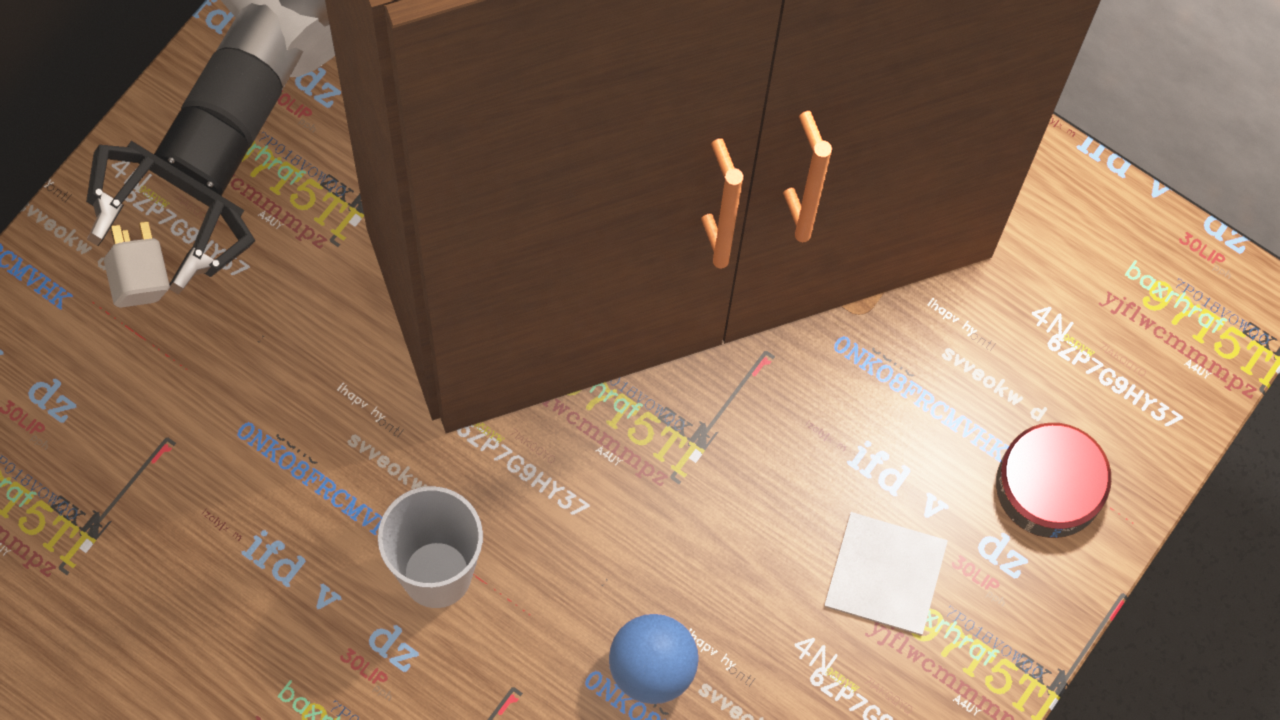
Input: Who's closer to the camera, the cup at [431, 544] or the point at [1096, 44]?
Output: The cup at [431, 544].
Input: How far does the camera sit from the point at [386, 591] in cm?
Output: 198 cm.
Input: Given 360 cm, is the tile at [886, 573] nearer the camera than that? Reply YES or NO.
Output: YES.
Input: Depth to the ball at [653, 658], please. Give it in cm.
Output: 190 cm.
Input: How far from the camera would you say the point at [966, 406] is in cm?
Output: 204 cm.
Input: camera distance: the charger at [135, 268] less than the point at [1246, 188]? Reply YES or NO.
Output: YES.
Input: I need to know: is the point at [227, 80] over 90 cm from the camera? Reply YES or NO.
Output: YES.
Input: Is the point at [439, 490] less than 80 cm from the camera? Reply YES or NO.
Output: NO.
